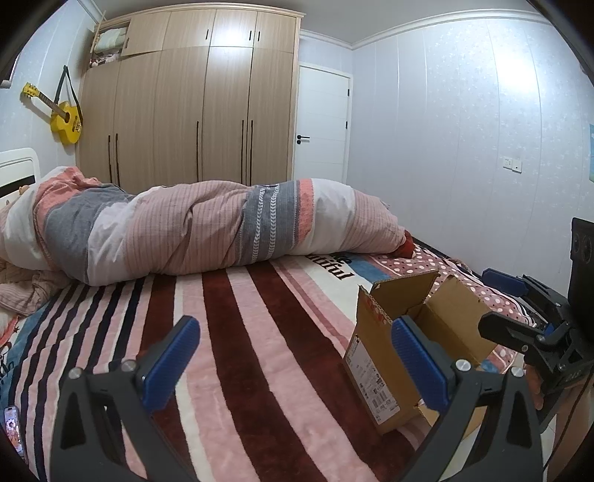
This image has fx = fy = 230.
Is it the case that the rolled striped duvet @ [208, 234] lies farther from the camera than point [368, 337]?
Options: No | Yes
Yes
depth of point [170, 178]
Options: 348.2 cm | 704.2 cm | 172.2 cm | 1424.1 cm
172.2 cm
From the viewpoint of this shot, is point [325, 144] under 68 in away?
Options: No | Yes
No
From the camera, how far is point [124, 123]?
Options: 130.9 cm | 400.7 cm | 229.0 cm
130.9 cm
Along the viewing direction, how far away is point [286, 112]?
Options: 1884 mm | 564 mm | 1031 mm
1884 mm
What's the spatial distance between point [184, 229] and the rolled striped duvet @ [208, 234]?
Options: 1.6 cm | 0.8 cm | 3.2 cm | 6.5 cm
6.5 cm
